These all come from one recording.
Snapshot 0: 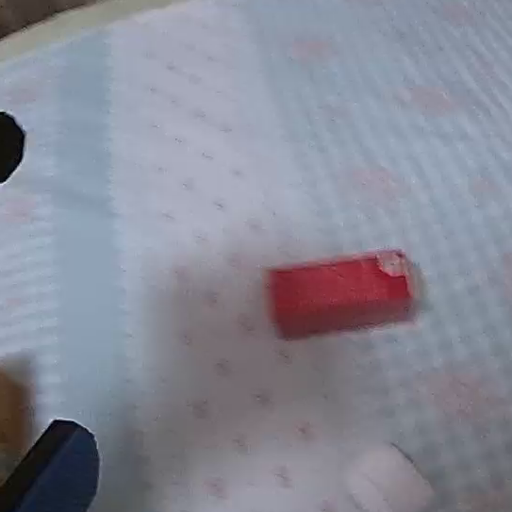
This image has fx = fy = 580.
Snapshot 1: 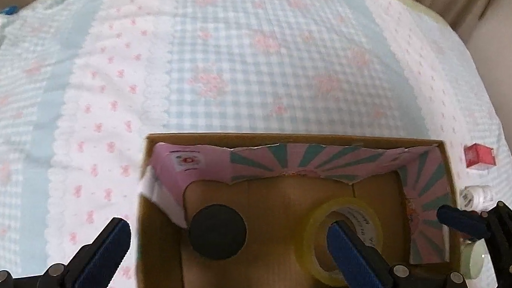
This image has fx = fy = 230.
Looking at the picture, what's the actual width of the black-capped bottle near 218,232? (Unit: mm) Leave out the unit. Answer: 52
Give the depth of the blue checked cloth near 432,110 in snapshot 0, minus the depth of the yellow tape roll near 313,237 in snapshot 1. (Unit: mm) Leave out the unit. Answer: 298
